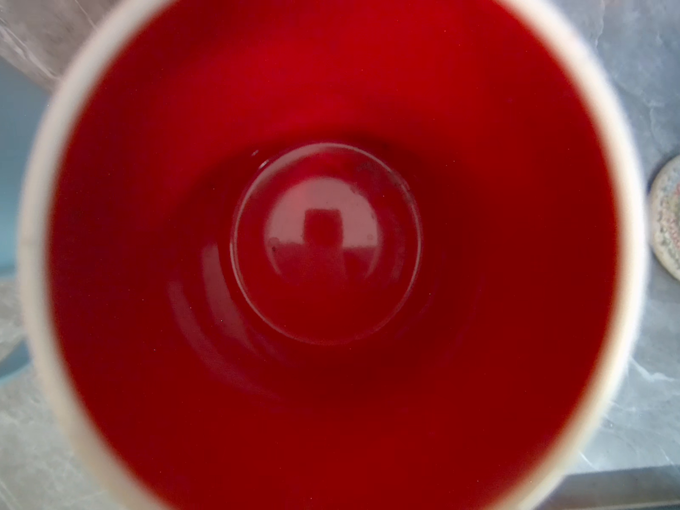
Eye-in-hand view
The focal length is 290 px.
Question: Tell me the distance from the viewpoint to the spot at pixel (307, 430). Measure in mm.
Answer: 72 mm

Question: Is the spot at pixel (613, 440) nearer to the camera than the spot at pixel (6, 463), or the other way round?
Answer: the spot at pixel (6, 463)

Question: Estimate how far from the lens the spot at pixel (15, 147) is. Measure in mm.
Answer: 83 mm

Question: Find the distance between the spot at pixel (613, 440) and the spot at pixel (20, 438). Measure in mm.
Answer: 399 mm

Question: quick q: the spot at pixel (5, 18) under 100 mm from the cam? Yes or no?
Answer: no

